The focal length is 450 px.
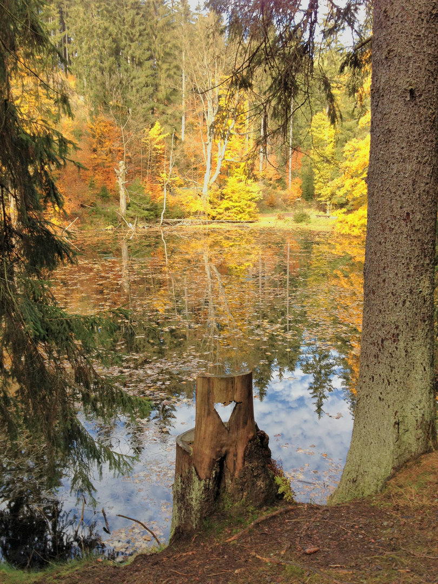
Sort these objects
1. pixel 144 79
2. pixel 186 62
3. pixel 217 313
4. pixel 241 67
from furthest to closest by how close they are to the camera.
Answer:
pixel 144 79 > pixel 186 62 > pixel 217 313 > pixel 241 67

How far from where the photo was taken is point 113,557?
3941 mm

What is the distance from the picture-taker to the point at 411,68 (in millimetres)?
2959

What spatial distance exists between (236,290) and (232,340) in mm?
4469

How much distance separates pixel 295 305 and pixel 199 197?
872 inches

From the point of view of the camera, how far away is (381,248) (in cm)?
311

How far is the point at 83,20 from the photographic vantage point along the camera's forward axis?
35375 mm

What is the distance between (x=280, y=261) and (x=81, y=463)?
14465mm

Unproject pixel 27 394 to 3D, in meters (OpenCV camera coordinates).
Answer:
(-1.82, 0.98, 4.32)

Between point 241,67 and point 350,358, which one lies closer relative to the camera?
point 241,67

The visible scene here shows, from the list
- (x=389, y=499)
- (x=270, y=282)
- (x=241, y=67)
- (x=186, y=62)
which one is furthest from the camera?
(x=186, y=62)

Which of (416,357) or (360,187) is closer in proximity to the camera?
(416,357)

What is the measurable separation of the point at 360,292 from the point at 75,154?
20.2m

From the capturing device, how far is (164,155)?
32.7 metres

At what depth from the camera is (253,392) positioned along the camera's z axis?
7.04 metres

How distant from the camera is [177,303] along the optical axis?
11.7 metres

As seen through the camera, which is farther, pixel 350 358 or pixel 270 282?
pixel 270 282

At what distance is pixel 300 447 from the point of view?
5598 mm

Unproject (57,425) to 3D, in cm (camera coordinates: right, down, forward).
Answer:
(-163, 134, 457)

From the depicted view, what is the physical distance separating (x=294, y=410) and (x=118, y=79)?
33354mm

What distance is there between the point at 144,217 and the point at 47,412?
1066 inches

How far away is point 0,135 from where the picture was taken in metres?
3.82

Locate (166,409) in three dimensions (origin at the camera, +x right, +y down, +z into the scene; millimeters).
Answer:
(-725, 1626, 6301)
